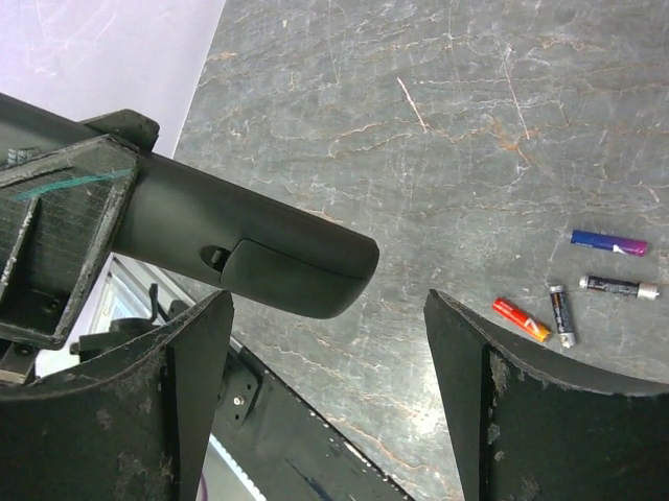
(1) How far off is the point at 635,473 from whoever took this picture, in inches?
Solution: 2.1 inches
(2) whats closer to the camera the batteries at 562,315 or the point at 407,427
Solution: the batteries at 562,315
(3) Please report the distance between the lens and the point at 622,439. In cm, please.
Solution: 5.4 centimetres
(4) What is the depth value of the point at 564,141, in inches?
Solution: 11.8 inches
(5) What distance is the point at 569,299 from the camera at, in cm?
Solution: 28.8 centimetres
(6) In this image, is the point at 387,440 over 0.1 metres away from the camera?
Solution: yes
